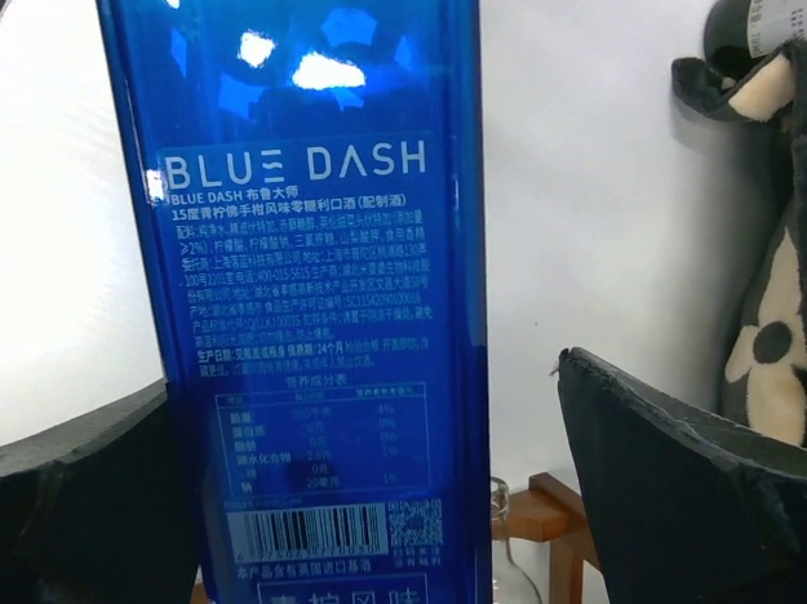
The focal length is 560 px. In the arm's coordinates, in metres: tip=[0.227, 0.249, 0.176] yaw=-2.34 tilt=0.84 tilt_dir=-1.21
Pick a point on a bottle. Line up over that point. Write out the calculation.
Bottle: pixel (298, 100)
Where the gripper would land: (398, 359)
Error right in the picture ≈ -0.037 m
Error up in the picture ≈ 0.056 m
Picture right, in the arm's axes = (cos(yaw), sin(yaw)) = (cos(-2.34), sin(-2.34)) = (-0.696, -0.718)
Picture up, in the arm's axes = (-sin(yaw), cos(yaw)) = (0.718, -0.696)
Move = error right × picture right + error up × picture up = -0.037 × (-0.696, -0.718) + 0.056 × (0.718, -0.696) = (0.066, -0.012) m
Target = tip + move = (0.227, 0.249) + (0.066, -0.012) = (0.293, 0.237) m
Length of the move = √(0.066² + (-0.012)²) = 0.067 m
Lined up to begin with (within 0.02 m)? 0.067 ≥ 0.02, so no
